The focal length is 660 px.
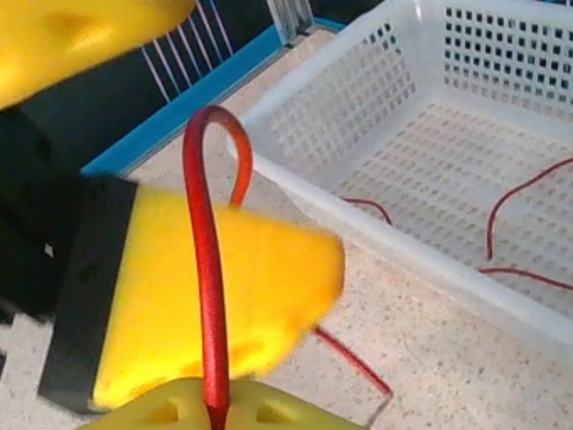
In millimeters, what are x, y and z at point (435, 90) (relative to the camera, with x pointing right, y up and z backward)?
(145, 123, -662)

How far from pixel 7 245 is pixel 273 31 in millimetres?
772

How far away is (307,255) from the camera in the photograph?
5.81 inches

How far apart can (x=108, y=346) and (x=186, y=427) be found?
0.263 ft

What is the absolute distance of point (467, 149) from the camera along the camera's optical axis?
1.981 feet

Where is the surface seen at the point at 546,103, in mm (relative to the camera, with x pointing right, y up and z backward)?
(222, 96, -588)

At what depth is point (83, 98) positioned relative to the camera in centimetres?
74.2

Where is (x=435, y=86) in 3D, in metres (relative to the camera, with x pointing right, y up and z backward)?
(0.145, 0.126, -0.661)

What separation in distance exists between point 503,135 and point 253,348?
50.8cm

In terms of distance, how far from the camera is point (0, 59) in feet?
0.231

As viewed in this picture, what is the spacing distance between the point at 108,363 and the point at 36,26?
10.0 cm

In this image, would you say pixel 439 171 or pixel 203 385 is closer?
pixel 203 385

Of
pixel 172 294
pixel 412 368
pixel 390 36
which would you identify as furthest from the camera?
pixel 390 36

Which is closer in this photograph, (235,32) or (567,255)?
(567,255)

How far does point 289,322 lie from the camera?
0.142 meters

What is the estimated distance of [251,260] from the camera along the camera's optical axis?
5.92 inches

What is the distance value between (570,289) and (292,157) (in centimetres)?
24.1

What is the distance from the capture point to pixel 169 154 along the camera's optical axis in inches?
29.10

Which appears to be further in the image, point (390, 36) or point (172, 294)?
point (390, 36)

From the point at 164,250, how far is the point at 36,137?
44mm

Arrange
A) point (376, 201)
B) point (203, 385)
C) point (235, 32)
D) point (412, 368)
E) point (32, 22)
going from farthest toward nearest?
1. point (235, 32)
2. point (376, 201)
3. point (412, 368)
4. point (203, 385)
5. point (32, 22)

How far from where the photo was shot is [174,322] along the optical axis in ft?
0.493

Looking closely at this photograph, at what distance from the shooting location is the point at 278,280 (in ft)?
0.480
